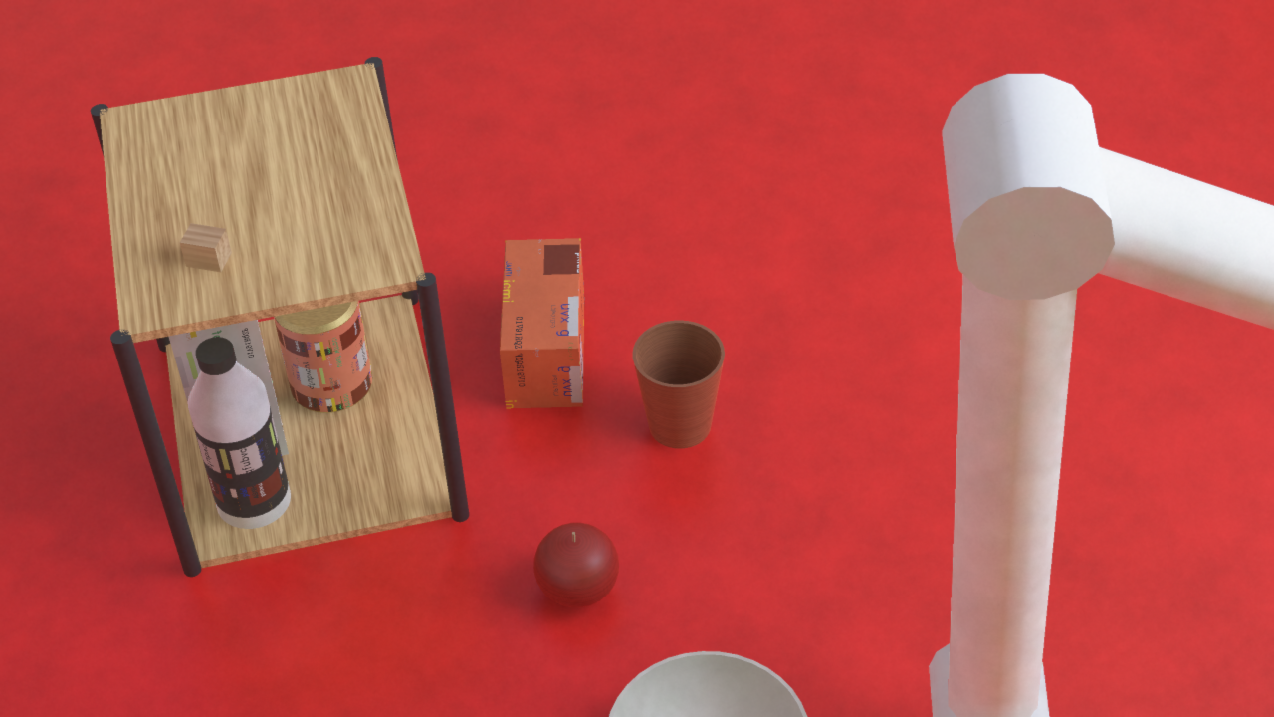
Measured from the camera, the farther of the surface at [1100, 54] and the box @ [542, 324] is the surface at [1100, 54].
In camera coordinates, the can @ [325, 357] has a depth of 1.78 m.
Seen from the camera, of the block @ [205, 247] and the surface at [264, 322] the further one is the surface at [264, 322].
